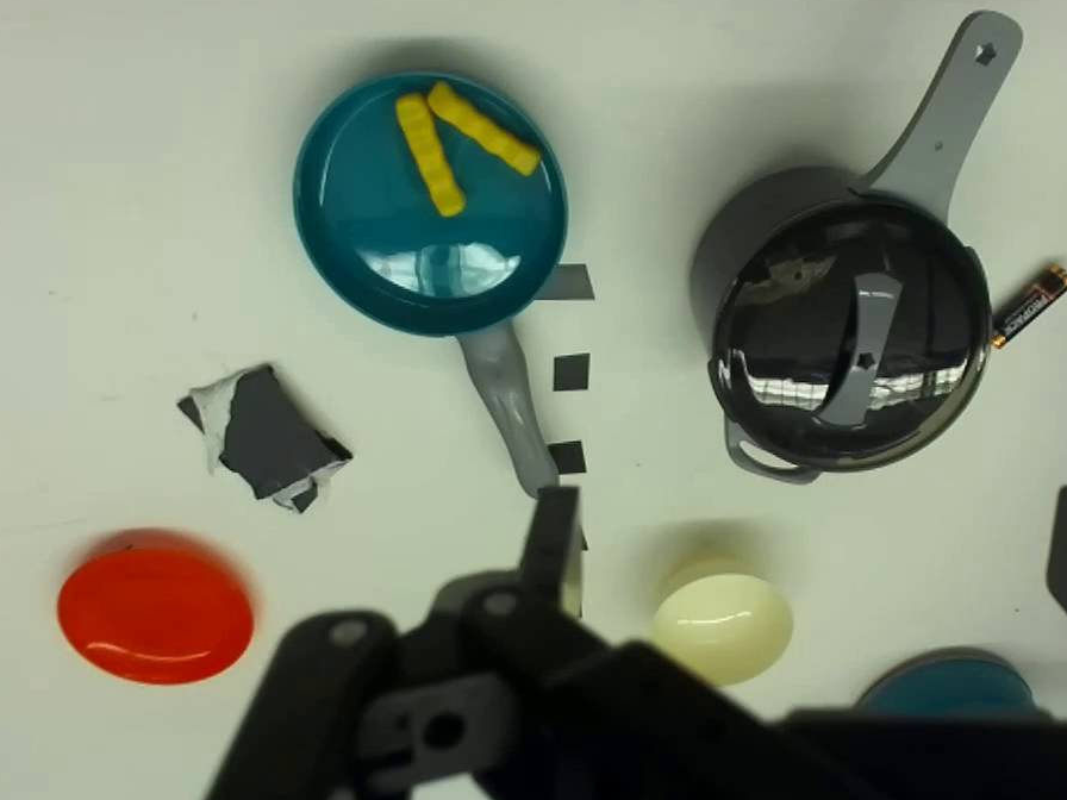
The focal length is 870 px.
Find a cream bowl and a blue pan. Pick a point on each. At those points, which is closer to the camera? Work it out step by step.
Cream bowl: at (722, 629), depth ≈ 51.6 cm
Blue pan: at (360, 210), depth ≈ 38.7 cm
Depths: 38.7 < 51.6
Closer to the camera: blue pan
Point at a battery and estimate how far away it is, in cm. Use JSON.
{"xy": [1033, 305], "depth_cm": 43.5}
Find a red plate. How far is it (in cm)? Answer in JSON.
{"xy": [157, 616], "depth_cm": 47.6}
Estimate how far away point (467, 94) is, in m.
0.368
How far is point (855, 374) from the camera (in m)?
0.343
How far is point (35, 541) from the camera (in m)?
0.451
